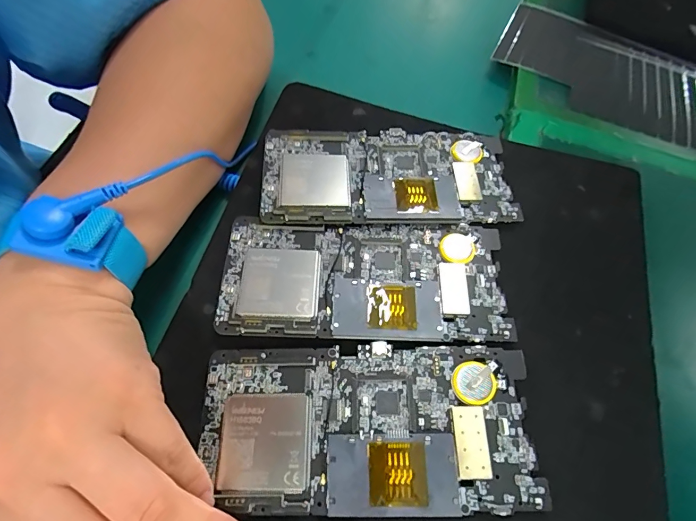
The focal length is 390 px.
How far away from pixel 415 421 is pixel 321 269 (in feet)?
0.302

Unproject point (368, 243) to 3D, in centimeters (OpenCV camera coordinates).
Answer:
(1.2, -1.0, 23.0)

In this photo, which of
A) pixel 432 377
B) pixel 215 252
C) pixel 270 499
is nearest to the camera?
pixel 270 499

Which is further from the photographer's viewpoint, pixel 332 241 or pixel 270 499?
pixel 332 241

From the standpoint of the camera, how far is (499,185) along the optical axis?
0.246 metres

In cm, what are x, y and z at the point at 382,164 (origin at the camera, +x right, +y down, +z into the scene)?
(2.2, -6.1, 25.1)

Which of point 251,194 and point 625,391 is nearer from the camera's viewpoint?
point 625,391

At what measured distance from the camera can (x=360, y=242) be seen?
23.0cm

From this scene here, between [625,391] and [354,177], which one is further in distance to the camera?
[354,177]

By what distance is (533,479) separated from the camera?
0.173 meters

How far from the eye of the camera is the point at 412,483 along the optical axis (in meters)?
0.172

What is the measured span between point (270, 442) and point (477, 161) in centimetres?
20.5

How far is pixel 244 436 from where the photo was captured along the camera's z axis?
184mm

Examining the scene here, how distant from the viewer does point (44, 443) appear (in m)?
0.126

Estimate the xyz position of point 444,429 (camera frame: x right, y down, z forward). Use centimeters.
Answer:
(4.5, 7.9, 18.4)

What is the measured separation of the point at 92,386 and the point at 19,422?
0.021 m

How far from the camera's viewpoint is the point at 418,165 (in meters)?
0.253

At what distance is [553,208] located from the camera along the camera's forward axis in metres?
0.244

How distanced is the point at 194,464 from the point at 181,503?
2.1cm

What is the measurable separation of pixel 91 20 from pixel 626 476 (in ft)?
1.099

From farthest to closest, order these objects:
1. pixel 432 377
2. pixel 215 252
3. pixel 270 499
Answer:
pixel 215 252 → pixel 432 377 → pixel 270 499

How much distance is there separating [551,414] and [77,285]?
0.225 m

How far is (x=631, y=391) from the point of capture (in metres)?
0.190
